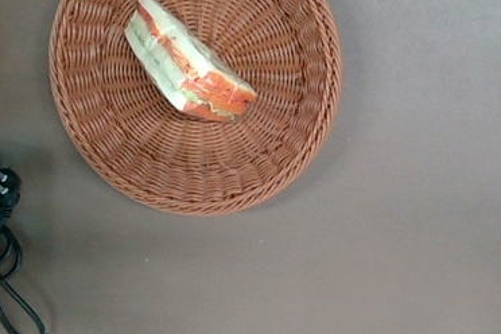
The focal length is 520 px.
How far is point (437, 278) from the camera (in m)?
0.64
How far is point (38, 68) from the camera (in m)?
0.57
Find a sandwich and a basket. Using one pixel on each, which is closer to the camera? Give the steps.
Sandwich: at (187, 59), depth: about 45.7 cm
Basket: at (119, 162), depth: about 56.2 cm
Comparison: 45.7 < 56.2
Closer: sandwich
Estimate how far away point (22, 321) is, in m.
0.65
